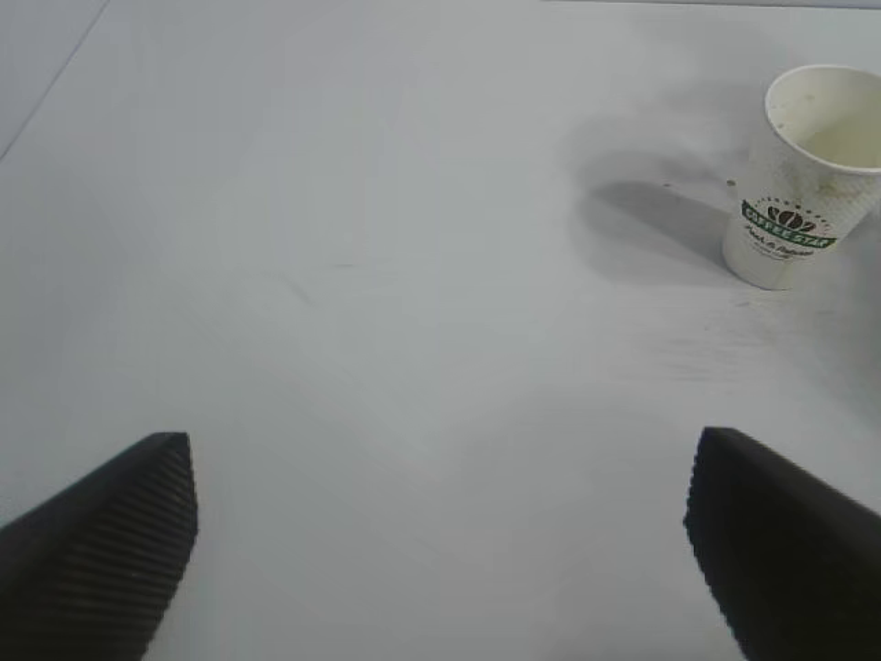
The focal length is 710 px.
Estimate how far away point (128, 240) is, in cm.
48.5
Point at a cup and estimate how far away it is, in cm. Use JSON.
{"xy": [808, 185], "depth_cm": 37.6}
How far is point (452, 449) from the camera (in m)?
0.392
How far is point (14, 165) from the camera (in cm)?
52.9
